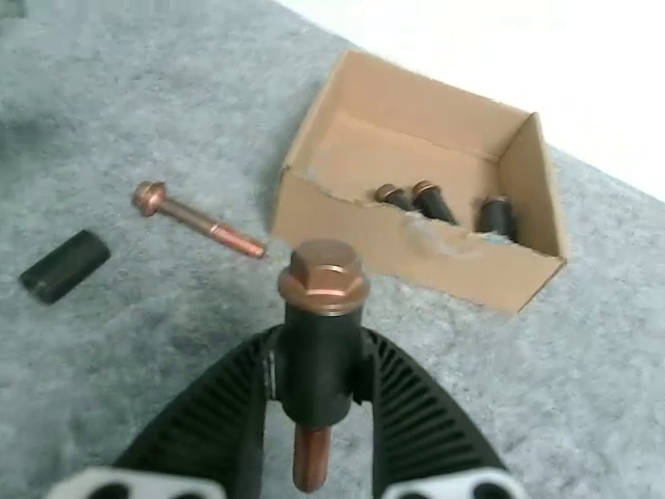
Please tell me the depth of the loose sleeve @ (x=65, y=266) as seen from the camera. It's roughly 206 millimetres from the lens.
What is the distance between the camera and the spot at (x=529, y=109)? Maybe 420 millimetres.
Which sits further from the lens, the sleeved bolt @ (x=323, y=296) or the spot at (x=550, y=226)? the spot at (x=550, y=226)
